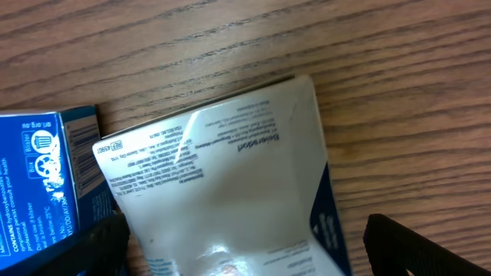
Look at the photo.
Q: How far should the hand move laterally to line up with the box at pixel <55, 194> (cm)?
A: Left 7.4 centimetres.
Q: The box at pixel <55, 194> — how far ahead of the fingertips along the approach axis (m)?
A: 0.007 metres.
